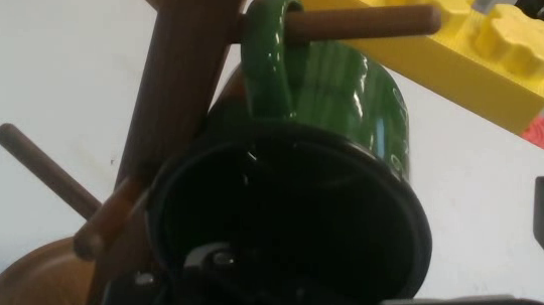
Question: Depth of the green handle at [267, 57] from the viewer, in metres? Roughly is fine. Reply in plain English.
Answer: The distance from the camera to the green handle at [267, 57] is 0.16 metres.

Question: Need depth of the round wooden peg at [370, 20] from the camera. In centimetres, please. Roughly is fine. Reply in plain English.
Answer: In camera coordinates, the round wooden peg at [370, 20] has a depth of 16 centimetres.

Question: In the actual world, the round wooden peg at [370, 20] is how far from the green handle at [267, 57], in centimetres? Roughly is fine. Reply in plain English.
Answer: distance from the round wooden peg at [370, 20] to the green handle at [267, 57] is roughly 3 centimetres

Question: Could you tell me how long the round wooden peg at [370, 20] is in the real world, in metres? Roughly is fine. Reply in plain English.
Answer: The length of the round wooden peg at [370, 20] is about 0.04 metres.

